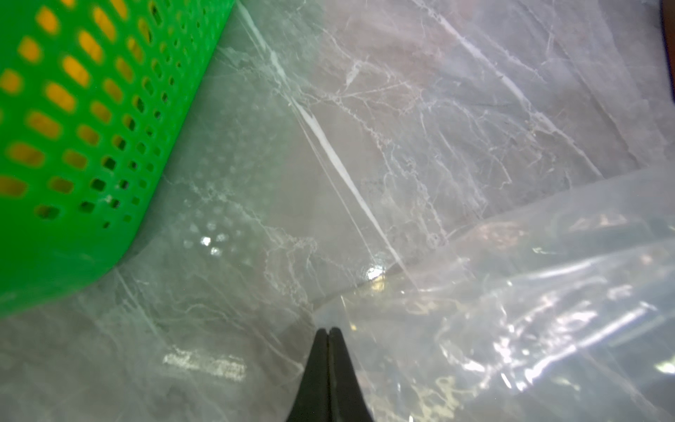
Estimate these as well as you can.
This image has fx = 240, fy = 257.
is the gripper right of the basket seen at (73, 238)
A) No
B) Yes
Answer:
B
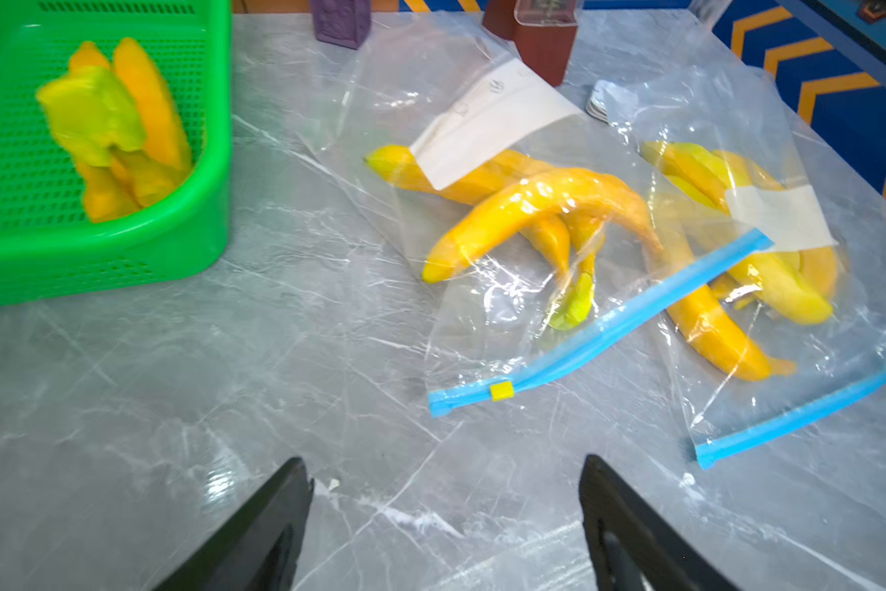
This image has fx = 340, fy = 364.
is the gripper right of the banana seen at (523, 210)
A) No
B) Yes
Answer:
A
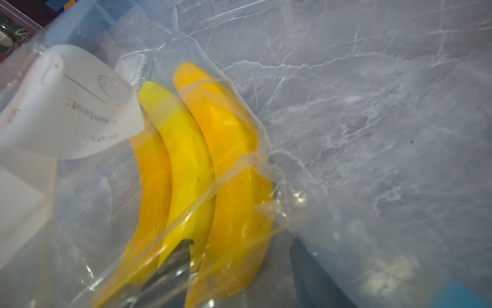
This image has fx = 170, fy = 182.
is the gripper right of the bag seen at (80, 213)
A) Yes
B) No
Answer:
A
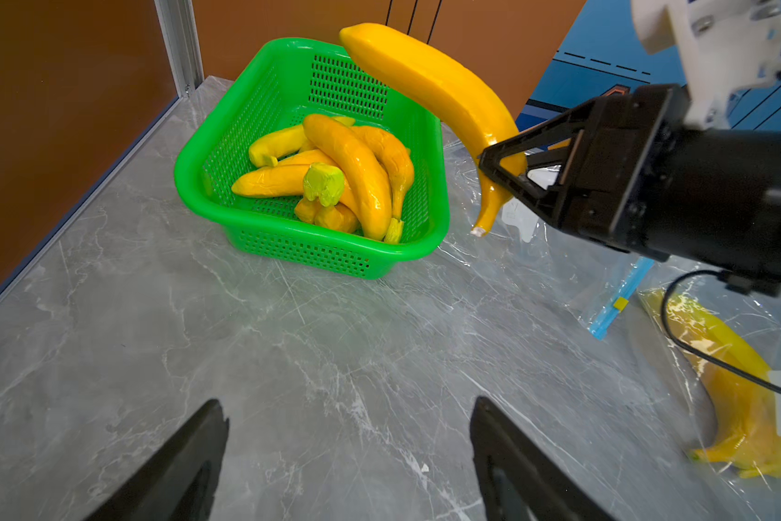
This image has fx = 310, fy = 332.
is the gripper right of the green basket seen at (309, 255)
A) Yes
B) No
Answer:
A
